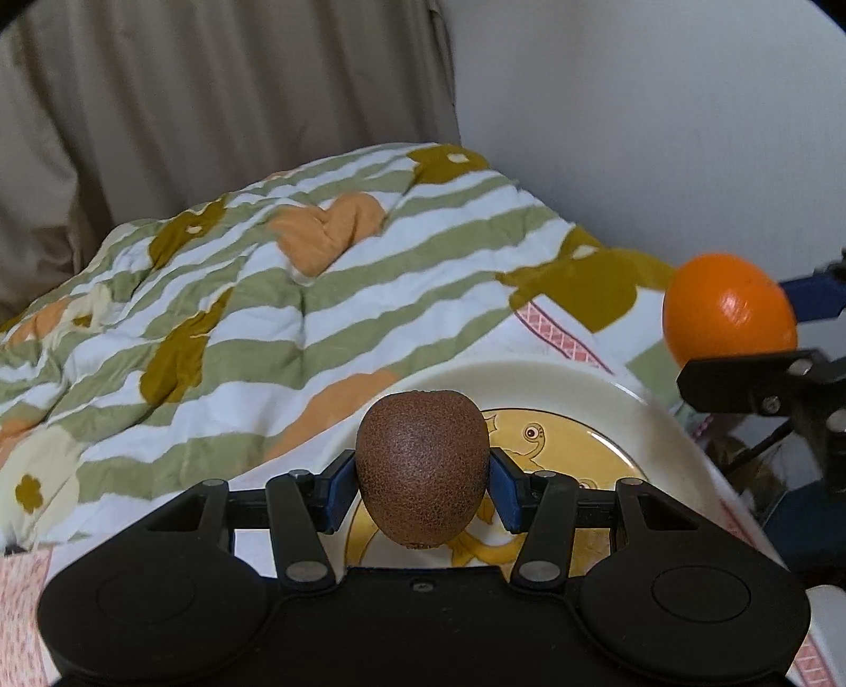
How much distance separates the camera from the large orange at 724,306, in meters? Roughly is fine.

Approximately 0.10 meters.

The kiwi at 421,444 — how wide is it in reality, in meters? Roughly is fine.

I'd say 0.05 meters.

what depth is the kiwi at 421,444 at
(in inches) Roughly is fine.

Approximately 5 inches.

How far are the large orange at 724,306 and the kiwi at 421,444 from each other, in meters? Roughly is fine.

roughly 0.11 meters

